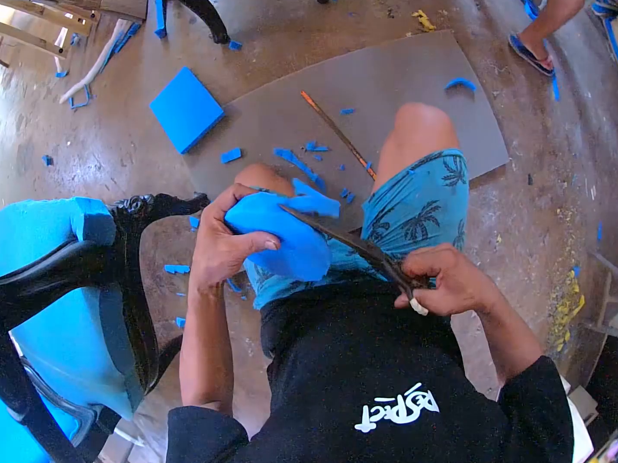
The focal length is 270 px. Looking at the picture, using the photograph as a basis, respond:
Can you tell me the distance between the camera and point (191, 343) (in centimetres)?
30.6

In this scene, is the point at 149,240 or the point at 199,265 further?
the point at 149,240

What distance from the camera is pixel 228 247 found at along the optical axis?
0.274 meters

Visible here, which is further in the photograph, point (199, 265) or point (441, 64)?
point (441, 64)

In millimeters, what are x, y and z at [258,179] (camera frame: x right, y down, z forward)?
(-114, -117, 584)

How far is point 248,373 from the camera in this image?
85.9 centimetres

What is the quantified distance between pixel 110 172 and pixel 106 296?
0.668 meters

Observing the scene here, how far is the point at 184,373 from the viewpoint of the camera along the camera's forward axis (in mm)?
309

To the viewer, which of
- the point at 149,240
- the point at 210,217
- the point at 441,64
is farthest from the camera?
the point at 149,240

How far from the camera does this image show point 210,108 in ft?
2.110

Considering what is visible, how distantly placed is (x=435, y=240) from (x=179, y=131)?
2.246 ft

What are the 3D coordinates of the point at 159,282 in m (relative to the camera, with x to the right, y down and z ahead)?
(-0.508, 0.183, 0.800)

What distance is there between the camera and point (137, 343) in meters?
0.372

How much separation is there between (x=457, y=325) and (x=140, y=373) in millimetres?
876

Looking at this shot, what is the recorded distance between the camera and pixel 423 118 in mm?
371

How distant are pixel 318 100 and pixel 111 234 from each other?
1.897ft

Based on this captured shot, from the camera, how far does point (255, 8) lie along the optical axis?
0.601 meters

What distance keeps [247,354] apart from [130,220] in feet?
2.154

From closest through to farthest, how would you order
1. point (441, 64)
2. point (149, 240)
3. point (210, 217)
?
point (210, 217)
point (441, 64)
point (149, 240)

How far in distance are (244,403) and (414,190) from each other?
100.5 centimetres

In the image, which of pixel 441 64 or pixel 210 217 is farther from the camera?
pixel 441 64

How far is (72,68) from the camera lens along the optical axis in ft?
2.167

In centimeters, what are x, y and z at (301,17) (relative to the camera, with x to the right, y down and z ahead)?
(-0.6, -63.6, 60.5)
